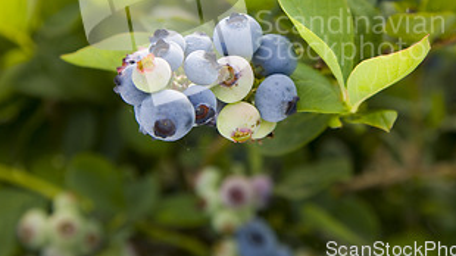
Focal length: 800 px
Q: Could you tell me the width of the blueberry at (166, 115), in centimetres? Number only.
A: 1.5
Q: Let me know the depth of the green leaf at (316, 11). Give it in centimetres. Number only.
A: 24.8
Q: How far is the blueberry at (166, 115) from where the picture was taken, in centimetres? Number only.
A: 22.0
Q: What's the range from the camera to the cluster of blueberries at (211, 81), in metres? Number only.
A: 0.223
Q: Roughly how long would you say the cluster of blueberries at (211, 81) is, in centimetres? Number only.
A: 5.1
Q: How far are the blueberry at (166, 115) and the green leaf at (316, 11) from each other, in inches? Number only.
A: 2.3
